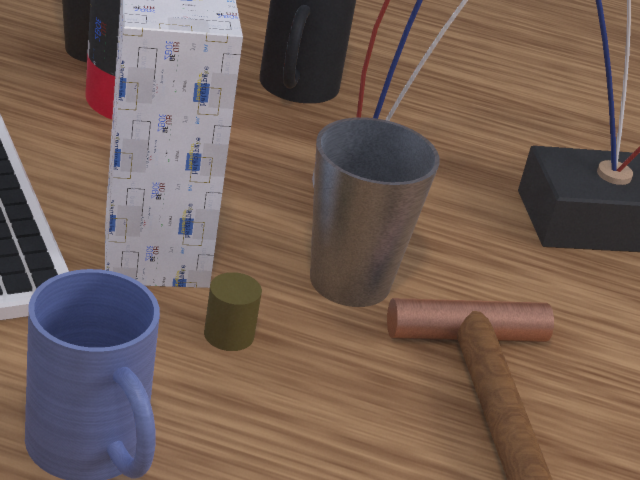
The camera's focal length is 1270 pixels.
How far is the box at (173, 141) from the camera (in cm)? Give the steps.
True span ≈ 7.3 cm
Endpoints: (111, 137), (228, 145)
Apparent span = √((228 − 111)² + (145 − 137)²) = 117 px
Depth = focal length × true span ÷ apparent span = 1270 × 7.3 ÷ 117 = 79.2 cm
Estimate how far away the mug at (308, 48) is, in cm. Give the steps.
True span ≈ 7.0 cm
Endpoints: (264, 42), (345, 54)
Apparent span = √((345 − 264)² + (54 − 42)²) = 82 px
Depth = focal length × true span ÷ apparent span = 1270 × 7.0 ÷ 82 = 108.4 cm
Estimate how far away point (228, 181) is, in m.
0.976
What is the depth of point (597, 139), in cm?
112.4
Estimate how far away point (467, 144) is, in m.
1.080
